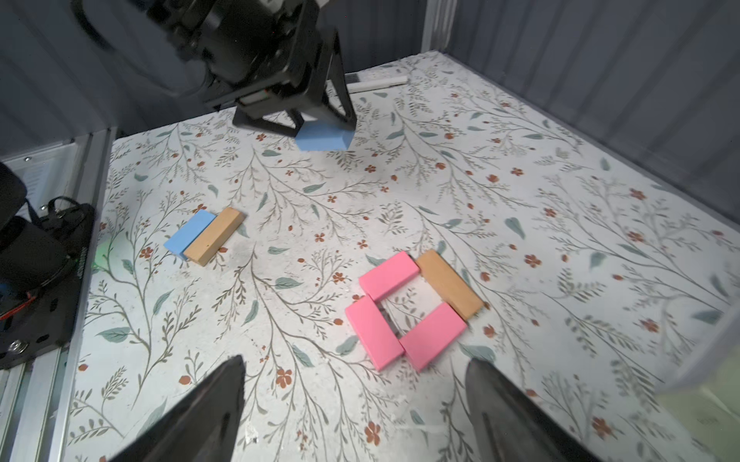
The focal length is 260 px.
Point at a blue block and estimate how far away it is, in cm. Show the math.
Pixel: (191, 230)
Edge pixels: (174, 253), (203, 210)
Span in pixels = sqrt((203 - 174)**2 + (253 - 210)**2) = 52 px
Real span ~ 6.1 cm
Distance = focal length * real span / span in pixels = 260 * 6.1 / 52 = 30.5 cm
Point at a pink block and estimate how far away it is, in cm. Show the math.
Pixel: (428, 339)
Edge pixels: (407, 357), (456, 313)
Span in pixels = sqrt((456 - 407)**2 + (357 - 313)**2) = 66 px
Real span ~ 6.1 cm
Distance = focal length * real span / span in pixels = 260 * 6.1 / 66 = 24.0 cm
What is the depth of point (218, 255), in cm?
31.7
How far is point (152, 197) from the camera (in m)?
0.381
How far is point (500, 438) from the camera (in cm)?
8.2
